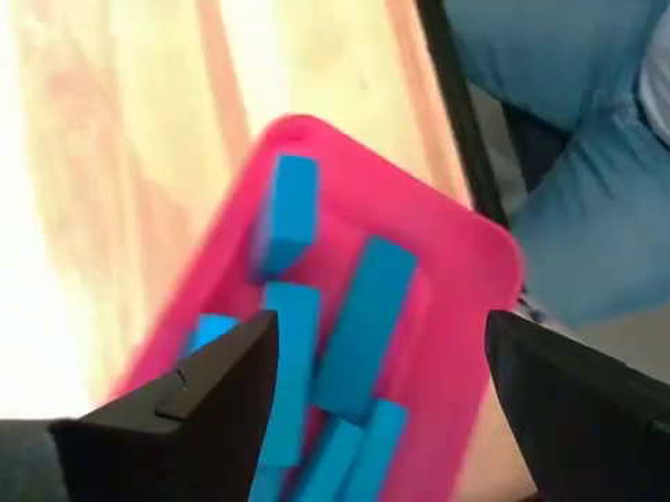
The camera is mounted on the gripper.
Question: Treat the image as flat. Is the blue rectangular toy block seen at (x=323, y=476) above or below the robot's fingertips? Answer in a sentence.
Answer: The blue rectangular toy block seen at (x=323, y=476) appears below the robot's fingertips in the image.

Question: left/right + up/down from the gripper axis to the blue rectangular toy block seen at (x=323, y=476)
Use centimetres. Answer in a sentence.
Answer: Aligning the claw with the blue rectangular toy block seen at (x=323, y=476) in the end effector's frame takes 1.6cm to the left and 9.7cm down.

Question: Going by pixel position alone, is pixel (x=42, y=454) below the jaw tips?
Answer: Yes.

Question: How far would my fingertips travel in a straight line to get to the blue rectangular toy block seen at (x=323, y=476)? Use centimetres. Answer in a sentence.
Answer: Measured at the fingertips, my distance to the blue rectangular toy block seen at (x=323, y=476) is 11.1cm.

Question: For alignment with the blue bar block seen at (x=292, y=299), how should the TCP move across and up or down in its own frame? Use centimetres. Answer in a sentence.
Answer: The in-plane displacement from the gripper axis to the blue bar block seen at (x=292, y=299) amounts to 3.0cm to the left and 2.9cm down.

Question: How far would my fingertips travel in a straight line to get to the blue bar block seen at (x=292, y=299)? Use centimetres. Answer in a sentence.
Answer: Measured at the fingertips, my distance to the blue bar block seen at (x=292, y=299) is 9.1cm.

